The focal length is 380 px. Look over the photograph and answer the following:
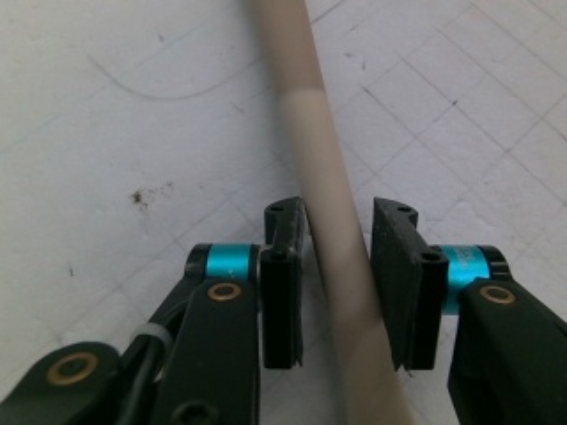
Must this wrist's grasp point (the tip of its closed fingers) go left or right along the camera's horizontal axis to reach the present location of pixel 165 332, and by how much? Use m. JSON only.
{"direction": "left", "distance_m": 0.036}

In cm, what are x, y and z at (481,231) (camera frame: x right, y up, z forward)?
(6.0, -0.6, 11.4)

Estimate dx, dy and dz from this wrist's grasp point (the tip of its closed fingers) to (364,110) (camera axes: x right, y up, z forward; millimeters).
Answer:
(12, 40, 14)

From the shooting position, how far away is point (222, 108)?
0.410 feet

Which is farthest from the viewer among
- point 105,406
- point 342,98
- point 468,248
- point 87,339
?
point 342,98

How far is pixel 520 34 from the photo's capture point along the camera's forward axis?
0.449 feet

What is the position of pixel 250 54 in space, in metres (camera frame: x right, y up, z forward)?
(-0.011, 0.054, 0.132)

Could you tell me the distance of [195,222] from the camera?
11.3cm

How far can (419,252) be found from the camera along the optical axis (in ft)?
0.240

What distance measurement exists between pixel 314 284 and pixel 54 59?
0.114 metres

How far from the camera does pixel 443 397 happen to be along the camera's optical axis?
0.091 meters

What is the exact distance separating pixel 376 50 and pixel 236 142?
0.197 feet

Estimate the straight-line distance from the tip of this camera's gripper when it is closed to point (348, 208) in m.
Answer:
0.019

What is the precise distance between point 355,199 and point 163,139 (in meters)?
0.063

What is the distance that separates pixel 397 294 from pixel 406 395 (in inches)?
1.01

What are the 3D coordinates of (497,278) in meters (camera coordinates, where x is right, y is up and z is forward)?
(0.043, -0.013, 0.075)

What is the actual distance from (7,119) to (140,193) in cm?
5.0

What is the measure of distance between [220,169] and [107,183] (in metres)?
0.034

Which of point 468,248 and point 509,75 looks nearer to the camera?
point 468,248

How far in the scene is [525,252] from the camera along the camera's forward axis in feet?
0.369

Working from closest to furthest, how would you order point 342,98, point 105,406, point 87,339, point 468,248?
point 105,406, point 468,248, point 87,339, point 342,98

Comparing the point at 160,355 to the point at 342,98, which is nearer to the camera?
the point at 160,355

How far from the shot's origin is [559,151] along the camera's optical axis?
0.123 m

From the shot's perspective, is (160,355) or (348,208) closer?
(160,355)

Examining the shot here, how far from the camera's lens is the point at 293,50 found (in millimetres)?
113

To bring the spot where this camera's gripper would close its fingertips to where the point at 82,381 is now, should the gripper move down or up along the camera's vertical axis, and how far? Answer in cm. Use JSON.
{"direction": "down", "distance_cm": 1.7}

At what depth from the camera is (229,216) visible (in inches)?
4.49
